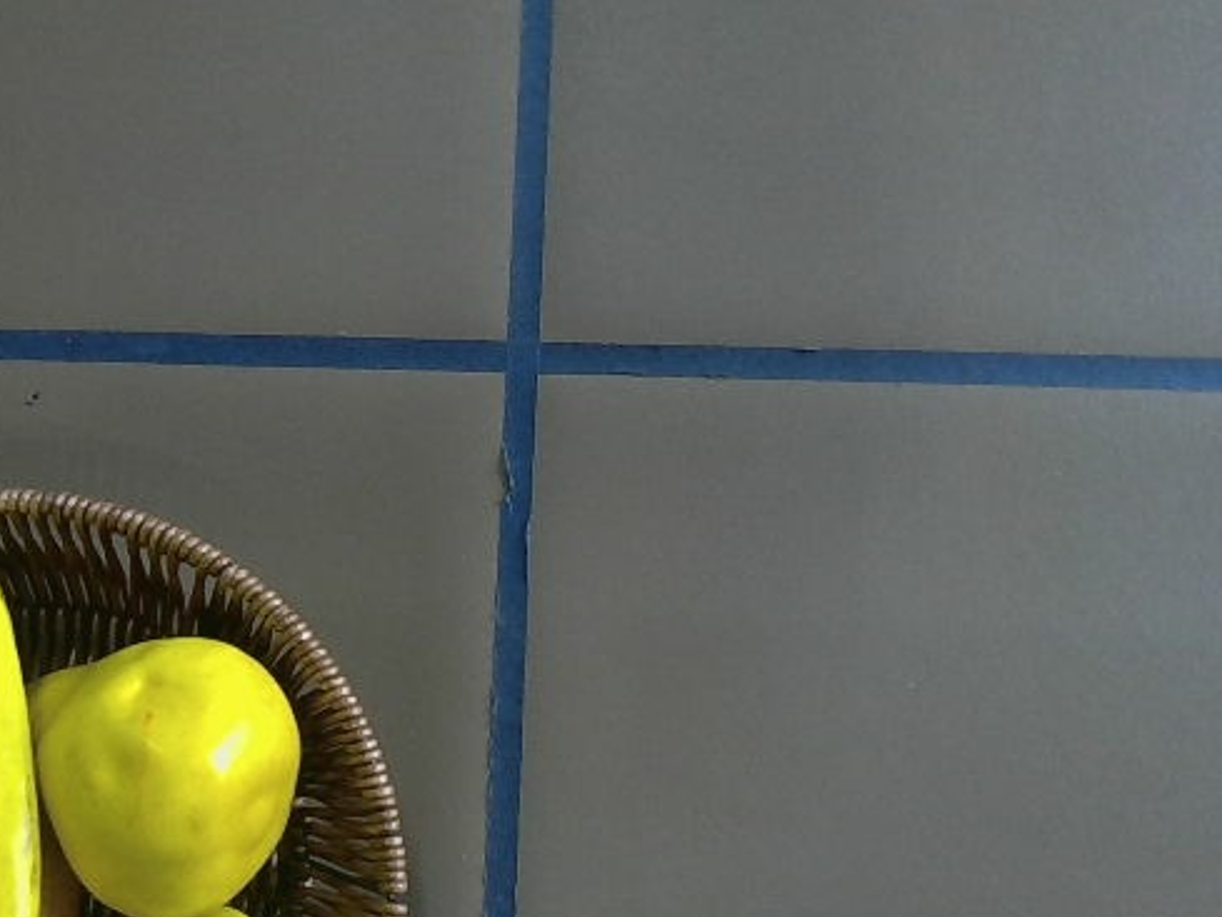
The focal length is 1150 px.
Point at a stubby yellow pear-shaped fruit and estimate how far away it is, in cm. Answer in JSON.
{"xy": [163, 738], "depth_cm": 29.2}
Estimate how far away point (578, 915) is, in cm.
36.5
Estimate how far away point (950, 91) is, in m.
0.360
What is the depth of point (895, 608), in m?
0.360
